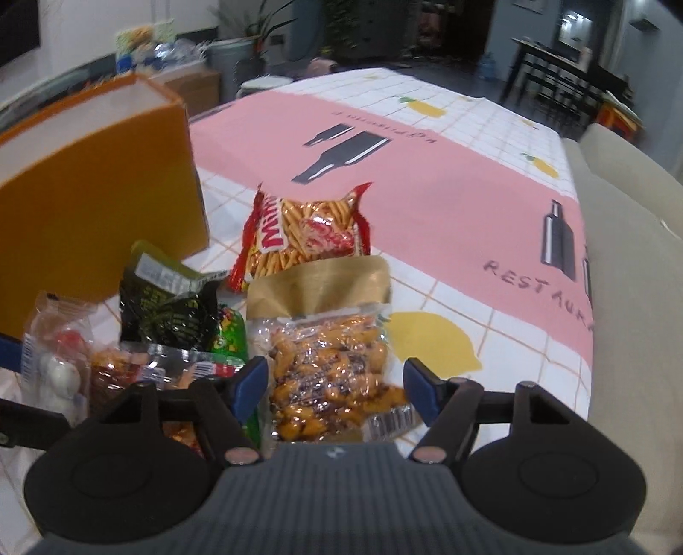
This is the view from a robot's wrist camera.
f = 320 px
The dark green packet at (171,308) is at a depth of 14.0 centimeters.
Measured from the camera, pixel (371,21) is 199.8 centimeters away.
Seen from the camera, the tablecloth at (427,179) lies at a depth of 26.5 centimeters.
